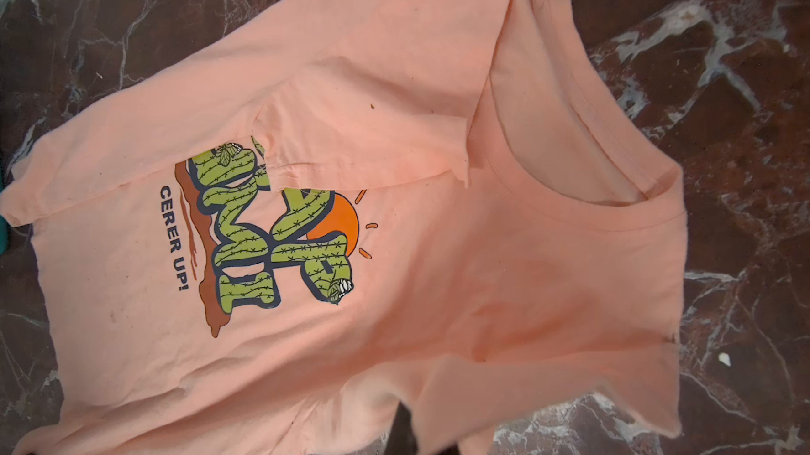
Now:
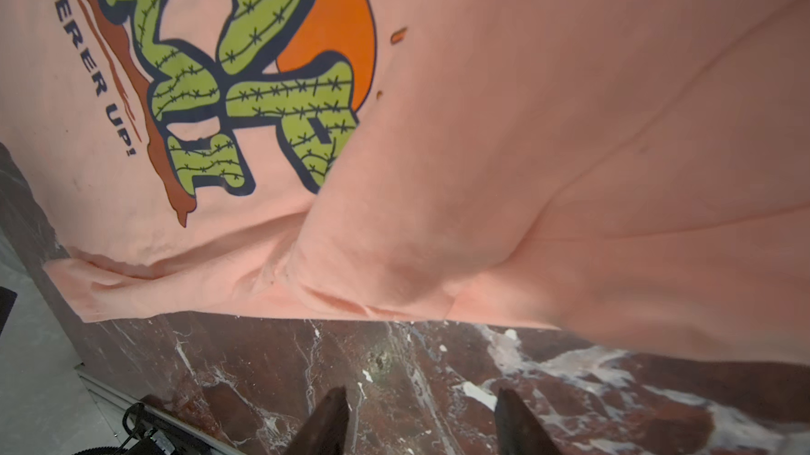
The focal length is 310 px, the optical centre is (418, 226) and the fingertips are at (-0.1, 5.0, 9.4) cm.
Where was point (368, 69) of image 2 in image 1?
[354, 238]
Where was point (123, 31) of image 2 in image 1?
[209, 218]
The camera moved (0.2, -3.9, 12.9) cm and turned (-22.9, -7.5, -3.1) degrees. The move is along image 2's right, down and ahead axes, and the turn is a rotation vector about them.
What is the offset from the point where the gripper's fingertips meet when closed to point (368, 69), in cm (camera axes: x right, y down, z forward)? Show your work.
In image 1: (354, 238)
Lens distortion: small, but non-square pixels can throw off triangulation
Depth: about 11.9 cm
Right of the camera: about -1.9 cm
Down from the camera: about -5.6 cm
Offset = (right, down, depth) - fingertips = (-1.9, -5.6, 11.9) - (-0.1, 5.0, 9.4) = (-1.8, -10.6, 2.5) cm
Would the fingertips close on that exact spot? no
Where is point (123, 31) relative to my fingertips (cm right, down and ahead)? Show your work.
In image 1: (209, 218)
Lens distortion: small
With the camera's turn undone = (209, 218) rotated by (22.9, 7.5, 3.1) degrees = (251, 80)
Parallax in x = 251 - 123 = 128 px
Pixels from centre = 251 - 418 = -167 px
Depth = (focal length * move right - pixels from centre * move ahead) / parallax = (310 * 0.2 - (-167) * 12.9) / 128 = (62 - (-2154.3)) / 128 = 2216.3 / 128 = 17.3 cm
Right of the camera: about -16.5 cm
Down from the camera: about -10.3 cm
Offset = (right, down, depth) - fingertips = (-16.5, -10.3, 17.3) - (-0.1, 5.0, 9.4) = (-16.4, -15.3, 7.9) cm
Would the fingertips close on that exact spot? no
